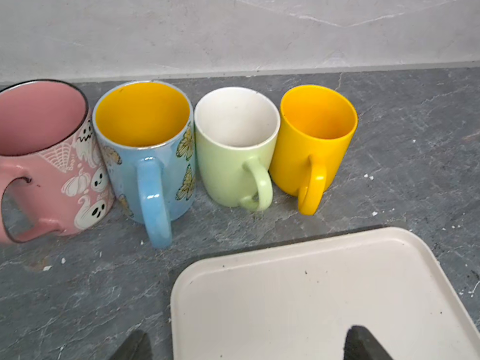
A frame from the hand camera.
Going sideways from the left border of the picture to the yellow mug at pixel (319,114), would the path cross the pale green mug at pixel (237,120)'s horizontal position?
yes
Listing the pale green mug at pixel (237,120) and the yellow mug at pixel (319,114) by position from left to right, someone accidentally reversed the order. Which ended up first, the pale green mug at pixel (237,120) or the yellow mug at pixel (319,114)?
the yellow mug
